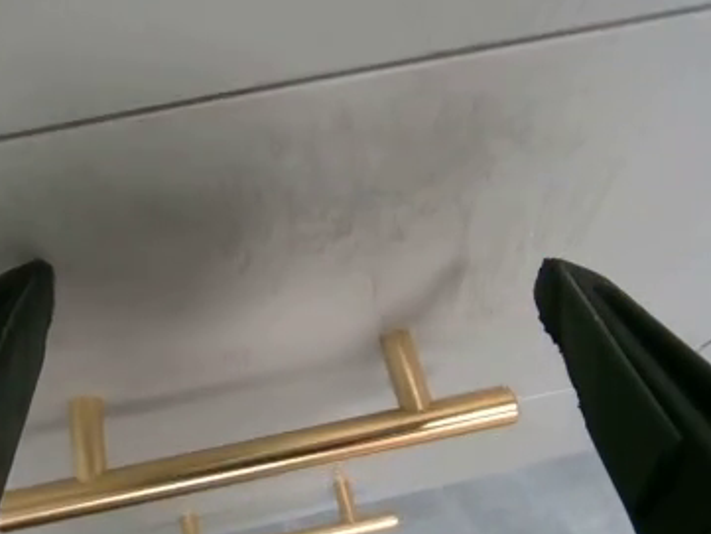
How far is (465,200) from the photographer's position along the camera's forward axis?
160 millimetres

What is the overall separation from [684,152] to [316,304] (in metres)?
0.097

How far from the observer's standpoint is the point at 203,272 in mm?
152

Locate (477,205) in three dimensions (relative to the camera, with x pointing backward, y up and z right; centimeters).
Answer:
(-16.3, 1.5, 2.9)

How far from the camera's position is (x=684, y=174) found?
7.08 inches

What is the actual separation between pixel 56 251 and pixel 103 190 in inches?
0.86

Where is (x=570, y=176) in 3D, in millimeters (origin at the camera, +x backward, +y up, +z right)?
(-165, 22, 50)

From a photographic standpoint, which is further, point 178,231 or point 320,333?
point 320,333

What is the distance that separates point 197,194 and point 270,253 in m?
0.028

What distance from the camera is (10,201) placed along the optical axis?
117 millimetres

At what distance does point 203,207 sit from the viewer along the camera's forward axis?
0.135 m

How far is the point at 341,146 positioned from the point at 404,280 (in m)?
0.059

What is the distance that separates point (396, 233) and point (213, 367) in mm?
71

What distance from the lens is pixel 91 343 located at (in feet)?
0.532

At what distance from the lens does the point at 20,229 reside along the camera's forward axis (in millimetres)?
124

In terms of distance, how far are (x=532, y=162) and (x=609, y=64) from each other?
0.086 feet

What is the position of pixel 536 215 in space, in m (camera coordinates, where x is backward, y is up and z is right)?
(-0.174, 0.013, 0.045)

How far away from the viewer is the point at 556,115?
0.145 metres

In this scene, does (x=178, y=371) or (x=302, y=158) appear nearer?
(x=302, y=158)

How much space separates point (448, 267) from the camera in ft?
0.598
